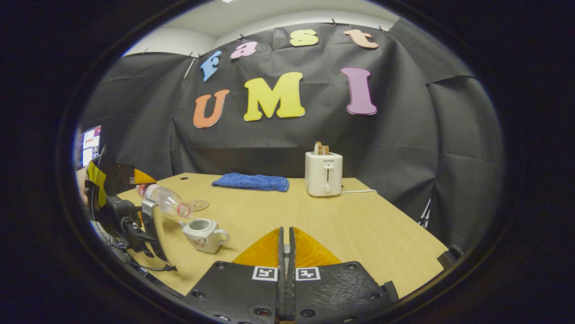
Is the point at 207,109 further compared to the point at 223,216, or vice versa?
the point at 207,109

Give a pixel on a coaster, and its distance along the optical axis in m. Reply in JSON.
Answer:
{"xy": [198, 205], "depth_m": 0.398}

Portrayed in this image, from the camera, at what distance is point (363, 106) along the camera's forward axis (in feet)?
1.876

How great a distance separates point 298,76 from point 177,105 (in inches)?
40.63

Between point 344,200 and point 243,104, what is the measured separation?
0.792m

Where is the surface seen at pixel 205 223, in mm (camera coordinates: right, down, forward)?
(-160, 126, 222)

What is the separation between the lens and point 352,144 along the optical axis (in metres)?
0.658

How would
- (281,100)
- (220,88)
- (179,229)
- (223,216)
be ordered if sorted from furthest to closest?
1. (220,88)
2. (281,100)
3. (223,216)
4. (179,229)

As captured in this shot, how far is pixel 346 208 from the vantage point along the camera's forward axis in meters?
0.404

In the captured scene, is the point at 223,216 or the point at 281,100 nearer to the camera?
the point at 223,216

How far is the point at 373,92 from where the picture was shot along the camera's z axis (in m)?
0.538

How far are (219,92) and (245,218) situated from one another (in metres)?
0.943

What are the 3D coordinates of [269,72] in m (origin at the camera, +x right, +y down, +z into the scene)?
(-0.119, -0.646, 0.696)

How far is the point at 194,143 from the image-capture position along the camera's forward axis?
854 millimetres

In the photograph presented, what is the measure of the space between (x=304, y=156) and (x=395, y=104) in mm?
594

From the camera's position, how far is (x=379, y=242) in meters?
0.212

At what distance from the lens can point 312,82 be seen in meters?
0.640

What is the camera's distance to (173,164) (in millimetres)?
882
